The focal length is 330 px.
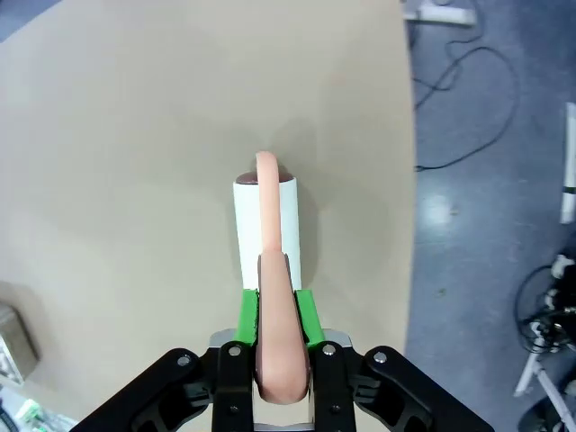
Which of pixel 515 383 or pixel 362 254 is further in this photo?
pixel 515 383

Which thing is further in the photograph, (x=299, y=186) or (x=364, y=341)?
(x=364, y=341)

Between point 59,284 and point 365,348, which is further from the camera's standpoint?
point 59,284

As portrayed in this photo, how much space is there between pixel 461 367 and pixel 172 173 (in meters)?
1.433

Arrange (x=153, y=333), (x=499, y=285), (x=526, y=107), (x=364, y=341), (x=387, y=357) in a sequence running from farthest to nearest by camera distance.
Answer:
1. (x=499, y=285)
2. (x=526, y=107)
3. (x=153, y=333)
4. (x=364, y=341)
5. (x=387, y=357)

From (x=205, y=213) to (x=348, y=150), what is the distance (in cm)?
12.8

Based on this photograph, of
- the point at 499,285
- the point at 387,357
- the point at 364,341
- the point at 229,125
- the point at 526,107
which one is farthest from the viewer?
the point at 499,285

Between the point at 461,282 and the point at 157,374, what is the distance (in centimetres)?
122.1

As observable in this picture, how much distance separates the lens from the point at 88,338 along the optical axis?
0.337 m

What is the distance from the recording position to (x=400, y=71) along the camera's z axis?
0.217 m

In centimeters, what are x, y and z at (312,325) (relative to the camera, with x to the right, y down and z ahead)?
(0.9, 3.9, 11.9)

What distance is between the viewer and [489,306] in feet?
3.614

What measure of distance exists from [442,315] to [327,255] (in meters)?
1.083

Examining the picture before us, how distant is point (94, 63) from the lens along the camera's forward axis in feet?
0.794

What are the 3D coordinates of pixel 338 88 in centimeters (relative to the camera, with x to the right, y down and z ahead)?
(3.6, -9.9, 22.7)

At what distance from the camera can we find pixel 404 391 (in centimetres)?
8.6

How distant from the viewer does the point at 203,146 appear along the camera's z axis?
0.254m

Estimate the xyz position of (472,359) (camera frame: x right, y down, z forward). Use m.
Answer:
(0.792, 0.599, 1.179)

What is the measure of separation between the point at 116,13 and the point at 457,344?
4.750 ft

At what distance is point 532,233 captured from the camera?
3.275 ft

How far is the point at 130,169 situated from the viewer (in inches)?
10.52

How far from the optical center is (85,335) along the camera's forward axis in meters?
0.336

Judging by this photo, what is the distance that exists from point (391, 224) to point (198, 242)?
0.164 metres
